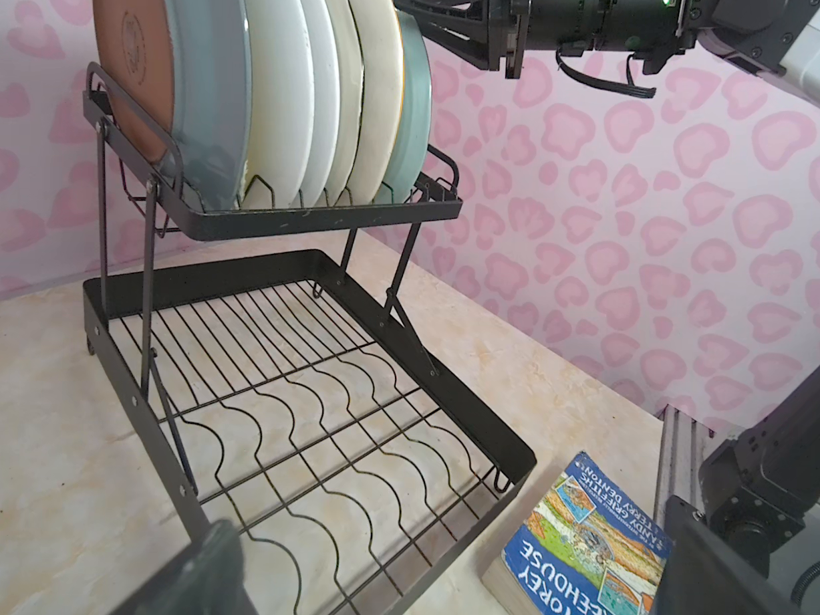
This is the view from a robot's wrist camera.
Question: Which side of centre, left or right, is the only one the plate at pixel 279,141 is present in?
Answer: left

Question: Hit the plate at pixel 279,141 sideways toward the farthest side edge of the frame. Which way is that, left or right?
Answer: right

